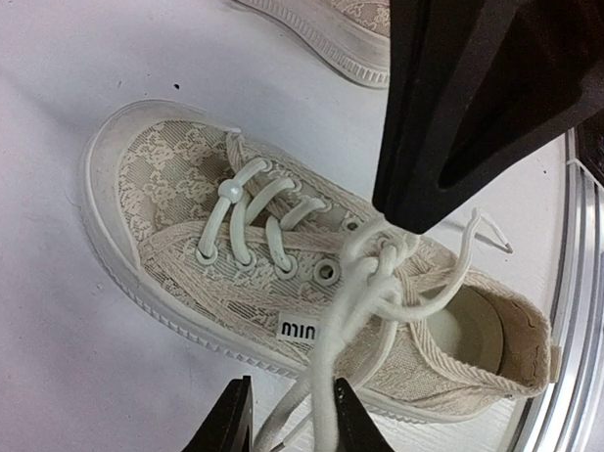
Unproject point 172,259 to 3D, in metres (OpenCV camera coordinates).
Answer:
(-0.049, 0.013, 0.120)

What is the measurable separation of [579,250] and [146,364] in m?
0.353

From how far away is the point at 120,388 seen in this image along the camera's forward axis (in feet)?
0.450

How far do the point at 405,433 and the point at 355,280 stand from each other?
0.130 metres

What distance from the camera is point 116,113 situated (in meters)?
0.134

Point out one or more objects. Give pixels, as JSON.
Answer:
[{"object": "thin white laces", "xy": [374, 276]}]

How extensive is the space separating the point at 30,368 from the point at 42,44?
25.2 cm

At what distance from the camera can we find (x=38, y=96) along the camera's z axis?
0.582ft

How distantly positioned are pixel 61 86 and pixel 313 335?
23.9 cm

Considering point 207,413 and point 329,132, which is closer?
point 207,413

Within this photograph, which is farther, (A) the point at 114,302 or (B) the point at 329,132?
(B) the point at 329,132

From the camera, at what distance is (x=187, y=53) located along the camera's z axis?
8.55 inches

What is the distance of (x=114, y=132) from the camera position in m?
0.128

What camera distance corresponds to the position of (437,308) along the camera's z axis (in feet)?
0.336

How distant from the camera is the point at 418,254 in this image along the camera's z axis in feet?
0.390

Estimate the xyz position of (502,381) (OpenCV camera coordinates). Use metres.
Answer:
(0.076, 0.059, 0.101)

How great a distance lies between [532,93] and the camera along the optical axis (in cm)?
7.0
